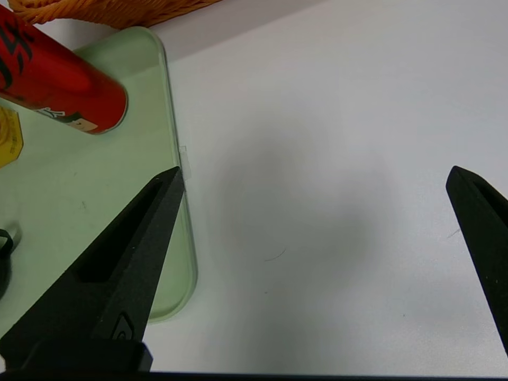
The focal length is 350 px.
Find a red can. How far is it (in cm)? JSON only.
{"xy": [2, 56], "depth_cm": 21.4}
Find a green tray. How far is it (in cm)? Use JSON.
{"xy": [61, 191], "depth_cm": 32.6}
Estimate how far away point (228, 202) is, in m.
0.283
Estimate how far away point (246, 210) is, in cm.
27.8
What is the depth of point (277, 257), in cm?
26.4
